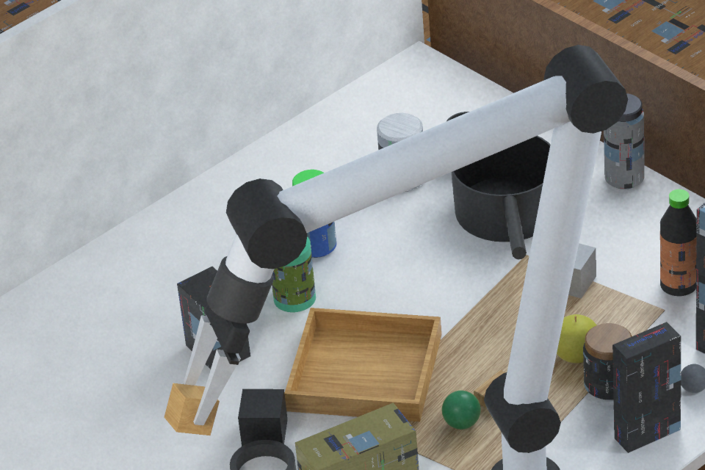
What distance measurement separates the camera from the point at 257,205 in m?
3.516

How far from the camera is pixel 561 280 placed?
373.7 centimetres

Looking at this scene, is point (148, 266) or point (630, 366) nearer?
point (630, 366)

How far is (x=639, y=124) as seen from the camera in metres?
4.443

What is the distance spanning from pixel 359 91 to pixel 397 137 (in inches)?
12.13

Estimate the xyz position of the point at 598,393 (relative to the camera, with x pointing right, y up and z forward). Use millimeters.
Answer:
(360, -233, 4131)

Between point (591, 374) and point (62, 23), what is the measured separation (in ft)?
3.135

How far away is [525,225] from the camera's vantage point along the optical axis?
4.424m

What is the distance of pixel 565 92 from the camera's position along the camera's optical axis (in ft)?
11.690

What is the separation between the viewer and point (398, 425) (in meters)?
3.996

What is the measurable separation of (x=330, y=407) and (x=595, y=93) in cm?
81.2

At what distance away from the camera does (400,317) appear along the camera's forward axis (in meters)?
4.262

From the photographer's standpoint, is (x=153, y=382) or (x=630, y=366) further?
(x=153, y=382)

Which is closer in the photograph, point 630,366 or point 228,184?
point 630,366

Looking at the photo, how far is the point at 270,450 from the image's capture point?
409.3 cm

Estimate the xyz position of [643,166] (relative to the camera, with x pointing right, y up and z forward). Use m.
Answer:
(0.466, 0.110, 4.511)

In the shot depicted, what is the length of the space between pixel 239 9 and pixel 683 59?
1.827 metres
